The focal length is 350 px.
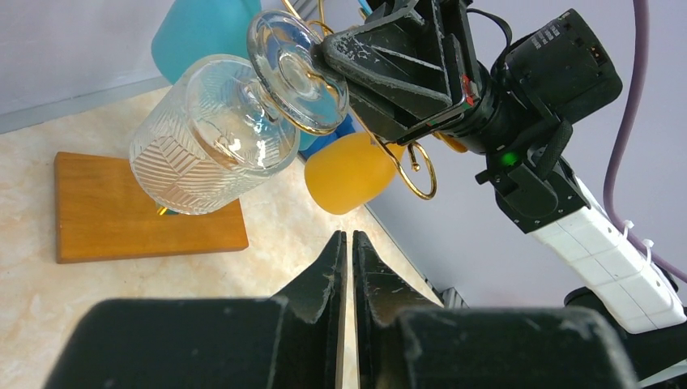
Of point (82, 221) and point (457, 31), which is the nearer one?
point (457, 31)

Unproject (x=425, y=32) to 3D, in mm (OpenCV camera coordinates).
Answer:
(48, -102, 220)

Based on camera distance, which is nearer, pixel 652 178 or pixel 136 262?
pixel 136 262

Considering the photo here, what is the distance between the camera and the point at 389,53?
0.192 meters

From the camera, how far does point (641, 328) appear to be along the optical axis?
35.5 cm

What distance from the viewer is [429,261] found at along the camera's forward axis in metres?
0.896

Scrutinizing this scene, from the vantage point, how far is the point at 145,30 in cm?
45.0

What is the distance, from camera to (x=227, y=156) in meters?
0.161

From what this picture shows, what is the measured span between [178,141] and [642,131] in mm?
727

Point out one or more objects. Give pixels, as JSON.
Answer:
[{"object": "orange glass", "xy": [352, 172]}, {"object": "clear patterned wine glass", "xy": [213, 137]}, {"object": "blue glass", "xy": [203, 28]}]

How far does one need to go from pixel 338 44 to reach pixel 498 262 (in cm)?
78.4

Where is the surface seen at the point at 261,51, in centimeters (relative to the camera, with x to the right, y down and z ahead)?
(-3.5, -5.7, 13.9)

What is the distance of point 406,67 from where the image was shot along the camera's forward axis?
0.200 m

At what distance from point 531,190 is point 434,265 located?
0.640 metres

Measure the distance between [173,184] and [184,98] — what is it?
4.4cm

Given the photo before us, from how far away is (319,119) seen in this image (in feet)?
0.515

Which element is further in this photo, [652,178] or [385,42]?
[652,178]

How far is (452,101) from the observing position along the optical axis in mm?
202
